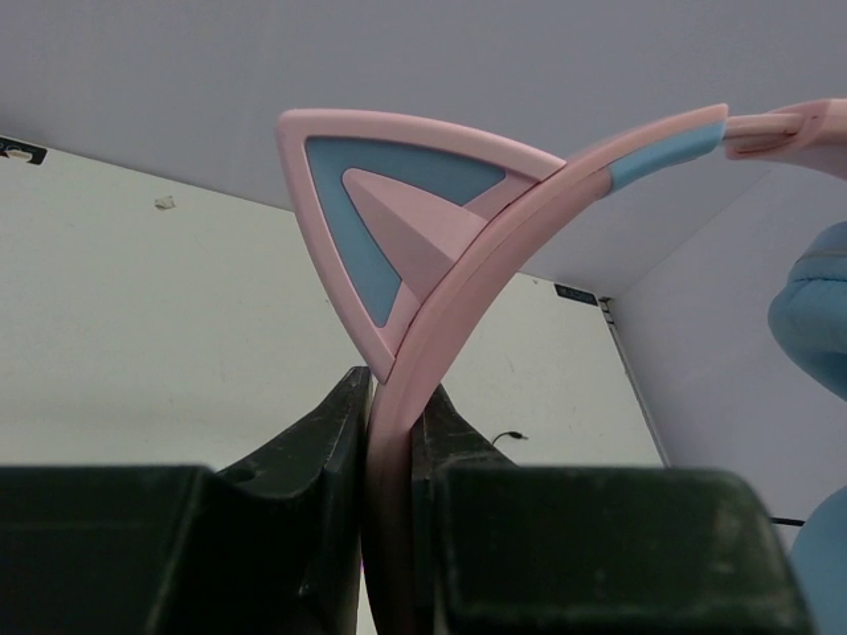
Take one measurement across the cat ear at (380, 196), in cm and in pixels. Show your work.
Real size: about 4.0 cm
Opposite edges: (283, 115), (457, 259)
Size in pixels = sqrt((457 - 283)^2 + (259 - 115)^2) = 226 px
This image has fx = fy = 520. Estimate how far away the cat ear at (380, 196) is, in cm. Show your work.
Distance from the camera = focal length * real size / size in pixels = 520 * 4.0 / 226 = 9.2 cm
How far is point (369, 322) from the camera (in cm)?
9.9
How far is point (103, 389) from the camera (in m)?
0.553
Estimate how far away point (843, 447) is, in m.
0.715
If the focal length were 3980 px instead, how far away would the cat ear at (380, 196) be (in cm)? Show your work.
Distance from the camera = focal length * real size / size in pixels = 3980 * 4.0 / 226 = 70.4 cm
